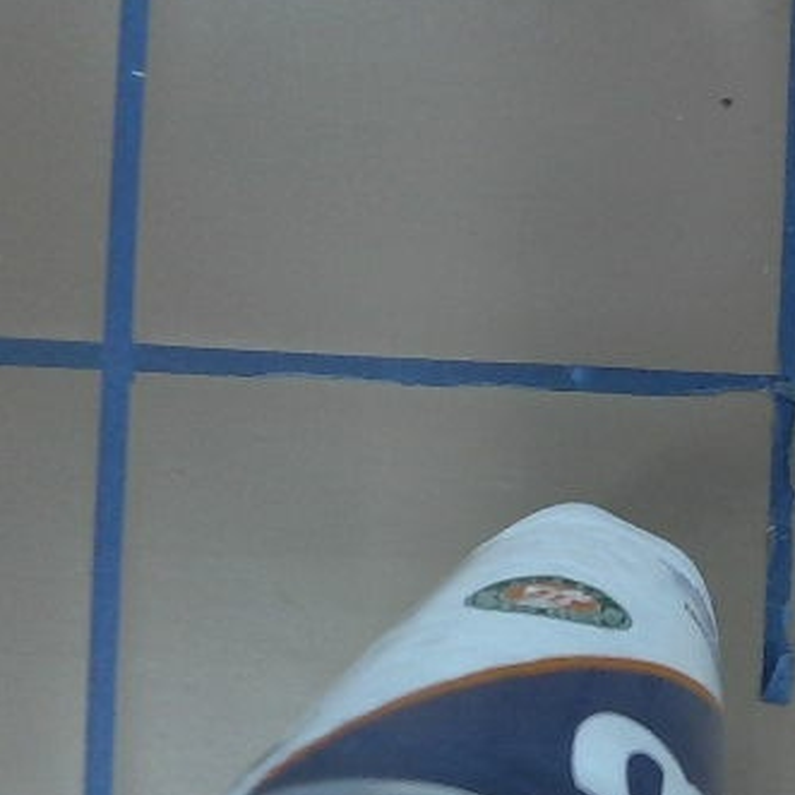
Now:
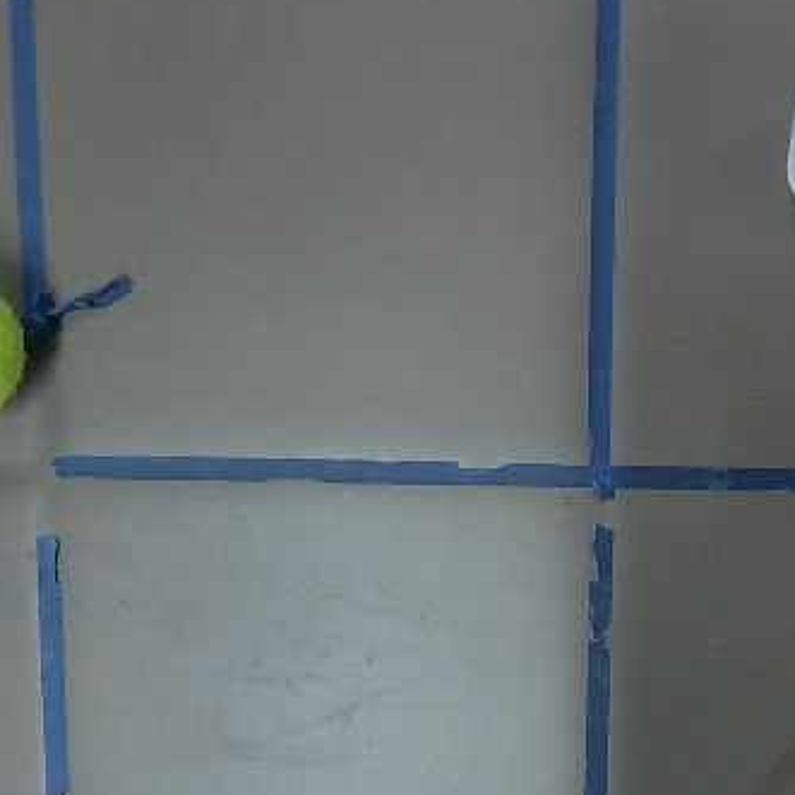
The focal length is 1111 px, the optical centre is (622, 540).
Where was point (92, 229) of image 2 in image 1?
out of view
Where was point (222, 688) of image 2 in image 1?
out of view
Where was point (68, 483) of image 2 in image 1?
out of view
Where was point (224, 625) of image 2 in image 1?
out of view
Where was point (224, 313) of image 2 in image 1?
out of view
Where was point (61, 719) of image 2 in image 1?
out of view
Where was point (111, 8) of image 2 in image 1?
out of view
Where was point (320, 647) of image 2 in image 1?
out of view
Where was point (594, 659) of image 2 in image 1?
out of view
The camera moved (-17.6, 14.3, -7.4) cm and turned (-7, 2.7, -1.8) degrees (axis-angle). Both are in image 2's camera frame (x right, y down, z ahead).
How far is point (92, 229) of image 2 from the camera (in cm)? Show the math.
Match in image 1: out of view, so can't triangulate
Depth by eye ≈ 46.9 cm
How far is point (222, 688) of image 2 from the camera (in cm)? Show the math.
Match in image 1: out of view, so can't triangulate
Depth by eye ≈ 49.8 cm
